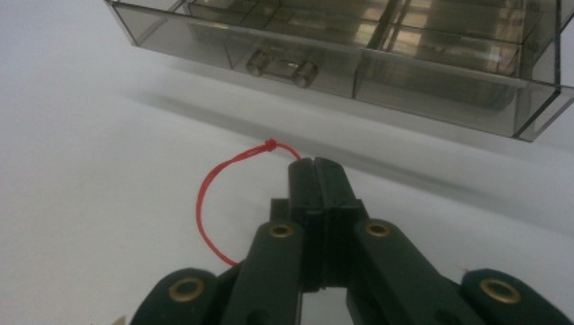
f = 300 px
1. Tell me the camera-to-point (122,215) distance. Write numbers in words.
Sixteen centimetres.
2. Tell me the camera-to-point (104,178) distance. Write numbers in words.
Eighteen centimetres.
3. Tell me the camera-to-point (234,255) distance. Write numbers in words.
Fourteen centimetres.
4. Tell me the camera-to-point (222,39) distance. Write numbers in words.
Fifteen centimetres.
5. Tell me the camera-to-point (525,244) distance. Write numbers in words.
Thirteen centimetres.
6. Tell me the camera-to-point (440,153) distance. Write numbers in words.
Seventeen centimetres.
